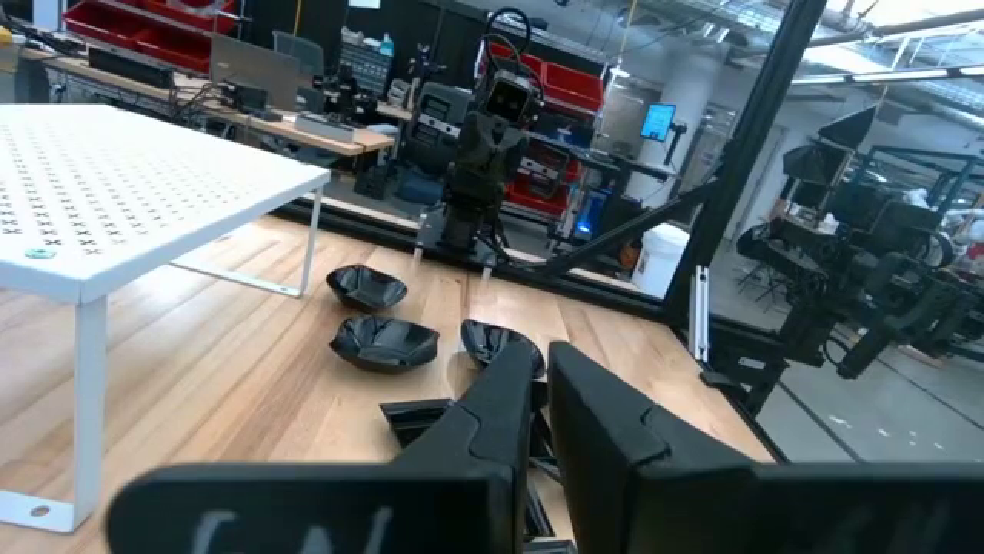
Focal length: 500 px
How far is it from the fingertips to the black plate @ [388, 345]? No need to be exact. ~35cm.
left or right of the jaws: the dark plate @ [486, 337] Left.
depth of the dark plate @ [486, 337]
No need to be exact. ~52cm.
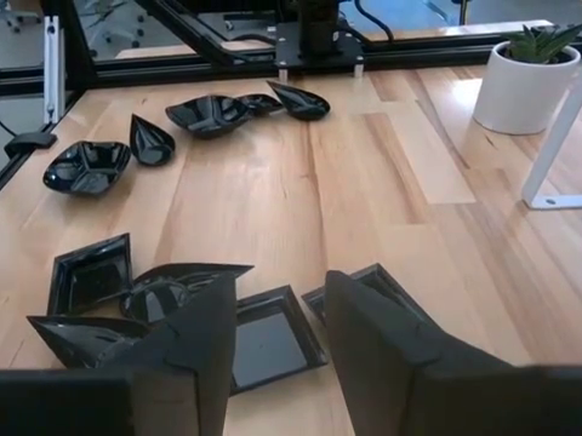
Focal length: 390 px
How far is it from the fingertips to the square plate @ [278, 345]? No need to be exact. ~15cm.
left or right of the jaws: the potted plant Right.
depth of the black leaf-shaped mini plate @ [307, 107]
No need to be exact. ~48cm.
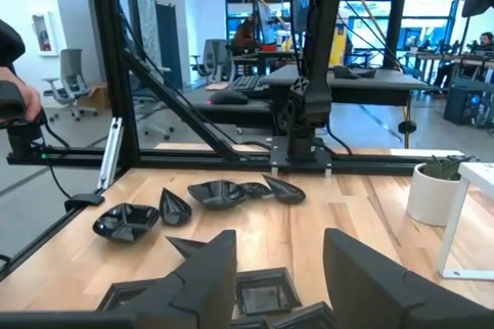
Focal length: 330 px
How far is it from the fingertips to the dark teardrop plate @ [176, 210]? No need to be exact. ~42cm.
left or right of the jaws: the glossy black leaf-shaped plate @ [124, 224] Left.
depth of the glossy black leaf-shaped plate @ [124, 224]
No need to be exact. ~46cm.
